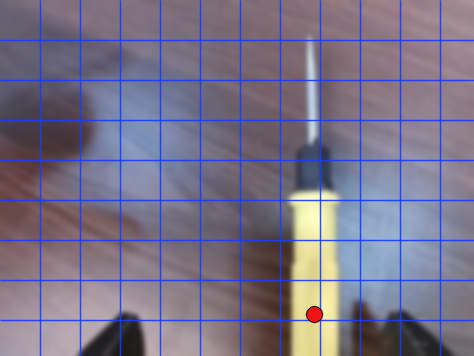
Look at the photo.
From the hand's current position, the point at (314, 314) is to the right.
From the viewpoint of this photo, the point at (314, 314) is one hundred twenty-five millimetres away.
